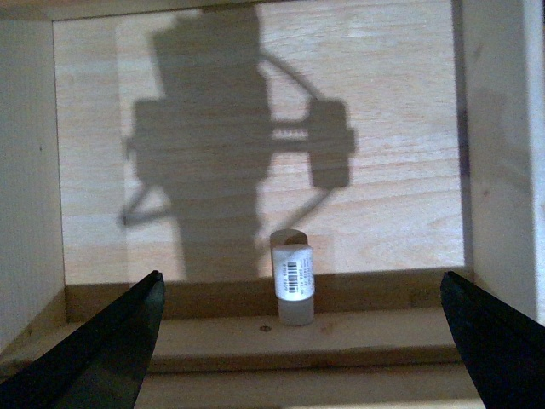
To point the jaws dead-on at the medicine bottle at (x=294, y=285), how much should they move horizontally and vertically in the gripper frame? right 0.3in; down 3.9in
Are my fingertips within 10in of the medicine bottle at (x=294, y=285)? yes
